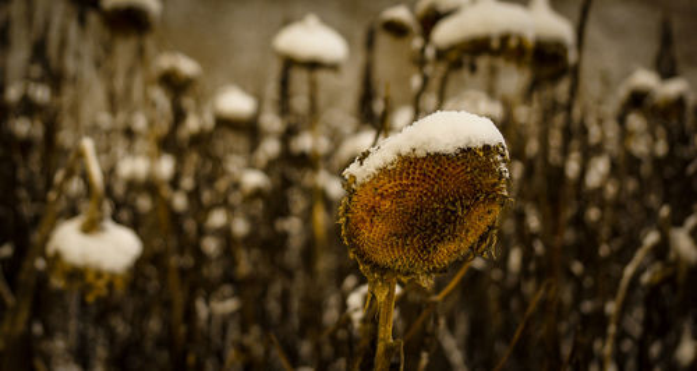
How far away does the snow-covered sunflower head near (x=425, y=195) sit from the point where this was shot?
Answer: 44.7 centimeters
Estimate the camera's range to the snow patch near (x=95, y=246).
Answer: 76.7 centimeters
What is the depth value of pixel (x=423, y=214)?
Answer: 45.0 centimeters
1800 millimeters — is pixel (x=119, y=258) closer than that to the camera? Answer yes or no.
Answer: yes
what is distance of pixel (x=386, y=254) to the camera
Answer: 45.4 centimeters
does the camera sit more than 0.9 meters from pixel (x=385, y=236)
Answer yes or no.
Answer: no
